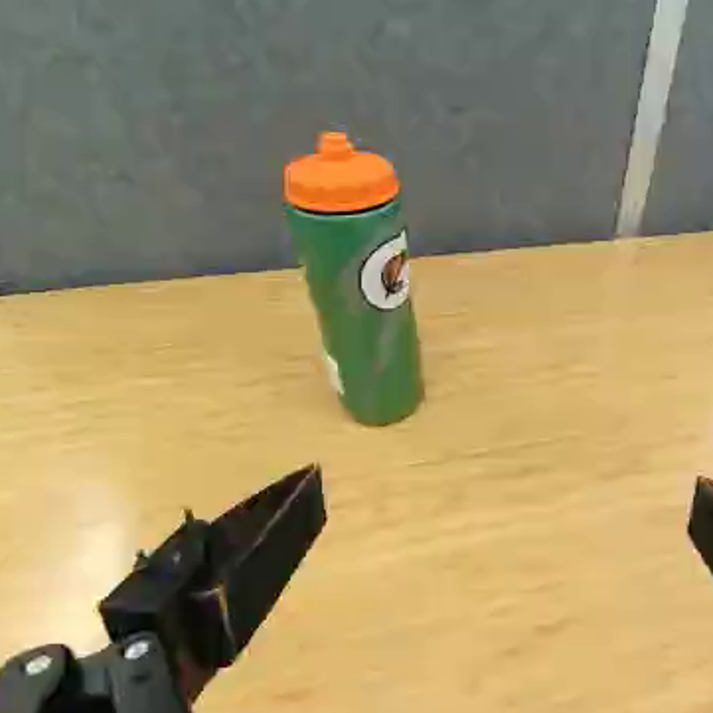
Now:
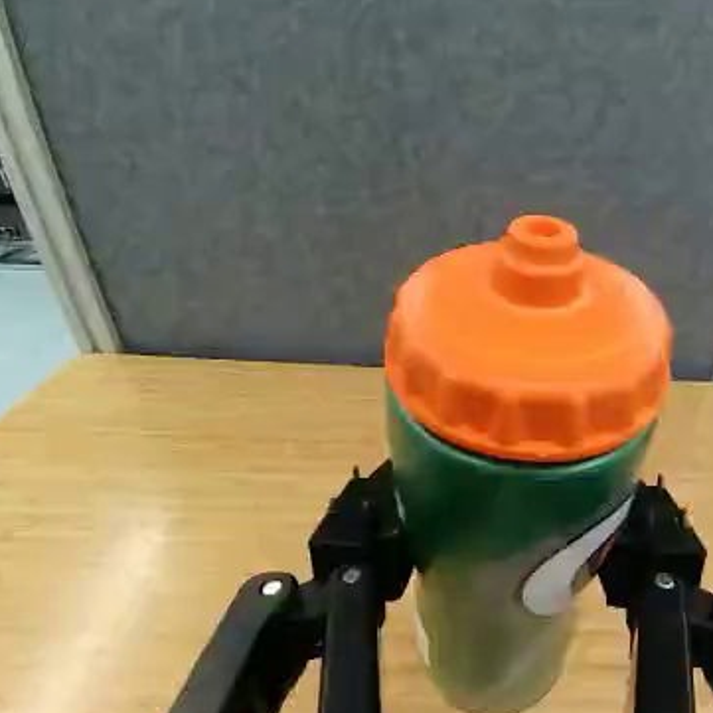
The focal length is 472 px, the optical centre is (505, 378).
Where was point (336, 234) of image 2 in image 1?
[191, 123]
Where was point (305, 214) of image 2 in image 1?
[149, 104]
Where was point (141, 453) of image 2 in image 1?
[26, 381]
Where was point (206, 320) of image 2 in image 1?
[71, 247]
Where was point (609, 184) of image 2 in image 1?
[474, 32]
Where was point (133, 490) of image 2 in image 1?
[24, 413]
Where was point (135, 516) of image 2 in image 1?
[30, 434]
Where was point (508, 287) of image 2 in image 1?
moved
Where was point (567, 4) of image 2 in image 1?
out of view
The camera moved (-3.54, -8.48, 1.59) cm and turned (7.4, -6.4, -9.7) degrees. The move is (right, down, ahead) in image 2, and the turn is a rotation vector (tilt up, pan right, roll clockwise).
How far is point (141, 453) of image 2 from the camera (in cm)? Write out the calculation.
Match in image 1: (26, 381)
Lens distortion: too large to triangulate
Estimated depth ≈ 46.6 cm
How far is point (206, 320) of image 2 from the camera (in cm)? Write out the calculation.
Match in image 1: (71, 247)
Lens distortion: too large to triangulate
Estimated depth ≈ 60.5 cm
